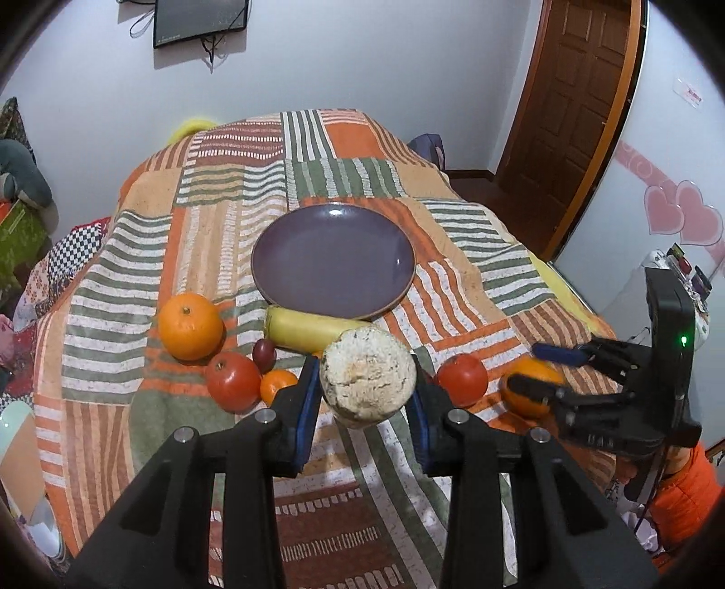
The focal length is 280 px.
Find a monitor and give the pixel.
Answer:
(199, 21)

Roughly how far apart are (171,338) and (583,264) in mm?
1507

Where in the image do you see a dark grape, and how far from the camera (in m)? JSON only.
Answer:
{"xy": [264, 352], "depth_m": 0.225}

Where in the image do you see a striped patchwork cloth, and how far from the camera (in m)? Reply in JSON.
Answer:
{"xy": [217, 253], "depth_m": 0.323}

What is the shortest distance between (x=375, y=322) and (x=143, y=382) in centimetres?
23.7

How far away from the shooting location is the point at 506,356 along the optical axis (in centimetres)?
25.8

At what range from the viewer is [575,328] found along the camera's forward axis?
0.939 ft

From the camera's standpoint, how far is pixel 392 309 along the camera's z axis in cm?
28.8

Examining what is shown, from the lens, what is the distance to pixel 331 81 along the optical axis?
1055mm

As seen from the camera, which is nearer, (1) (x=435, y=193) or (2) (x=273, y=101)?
(1) (x=435, y=193)

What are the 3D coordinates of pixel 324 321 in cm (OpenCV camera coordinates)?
(-3.3, 2.5, 23.8)

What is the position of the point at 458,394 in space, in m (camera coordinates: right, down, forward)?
(0.076, 0.082, 0.204)

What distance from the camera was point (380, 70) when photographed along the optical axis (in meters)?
1.09

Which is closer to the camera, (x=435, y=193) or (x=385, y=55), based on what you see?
(x=435, y=193)

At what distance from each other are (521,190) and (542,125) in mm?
565

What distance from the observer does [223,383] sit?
18.5 cm

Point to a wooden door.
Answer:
[575,91]

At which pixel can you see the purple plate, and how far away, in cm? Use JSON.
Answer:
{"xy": [333, 260], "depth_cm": 32.6}

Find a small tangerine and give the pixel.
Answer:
[277,385]

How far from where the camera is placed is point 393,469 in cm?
17.6

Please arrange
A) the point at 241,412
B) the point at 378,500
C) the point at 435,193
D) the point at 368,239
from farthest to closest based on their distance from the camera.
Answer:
the point at 435,193, the point at 368,239, the point at 241,412, the point at 378,500

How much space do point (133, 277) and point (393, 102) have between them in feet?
4.99

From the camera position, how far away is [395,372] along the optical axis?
0.290 feet
